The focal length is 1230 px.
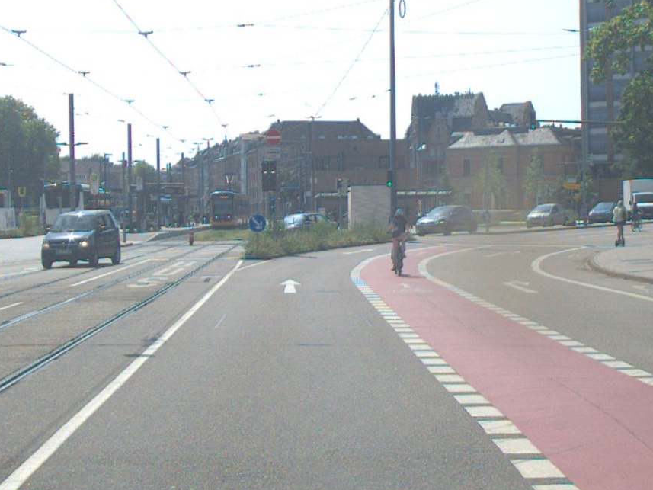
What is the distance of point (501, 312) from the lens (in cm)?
1926

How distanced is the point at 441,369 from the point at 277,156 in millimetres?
33894

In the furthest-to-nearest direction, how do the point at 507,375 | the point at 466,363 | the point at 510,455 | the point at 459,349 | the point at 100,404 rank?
the point at 459,349
the point at 466,363
the point at 507,375
the point at 100,404
the point at 510,455

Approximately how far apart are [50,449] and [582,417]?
3.81m

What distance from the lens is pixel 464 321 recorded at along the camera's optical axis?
58.5 ft

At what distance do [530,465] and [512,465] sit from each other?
155 millimetres

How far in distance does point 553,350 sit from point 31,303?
37.2ft

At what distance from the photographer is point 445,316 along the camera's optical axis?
18.6 metres

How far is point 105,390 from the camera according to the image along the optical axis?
11.0 m

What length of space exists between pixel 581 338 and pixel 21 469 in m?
9.22

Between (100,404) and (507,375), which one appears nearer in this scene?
(100,404)

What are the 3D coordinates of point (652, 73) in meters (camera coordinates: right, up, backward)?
(13.12, 6.56, -48.95)

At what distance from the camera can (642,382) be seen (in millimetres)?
10938

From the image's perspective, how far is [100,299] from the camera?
2305 cm

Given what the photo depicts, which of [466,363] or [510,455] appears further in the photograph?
[466,363]

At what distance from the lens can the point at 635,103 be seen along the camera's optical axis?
51.4 meters

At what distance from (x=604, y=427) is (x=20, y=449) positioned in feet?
13.2

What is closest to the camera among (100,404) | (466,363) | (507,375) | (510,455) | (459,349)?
(510,455)

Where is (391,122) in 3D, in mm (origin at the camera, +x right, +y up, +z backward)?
(3124, 5596, -58838)

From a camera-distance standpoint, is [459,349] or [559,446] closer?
[559,446]

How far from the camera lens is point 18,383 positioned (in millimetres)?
11620

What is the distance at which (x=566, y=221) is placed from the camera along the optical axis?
7785 cm

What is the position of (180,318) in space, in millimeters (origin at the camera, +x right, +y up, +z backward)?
(-2194, -1049, -18647)
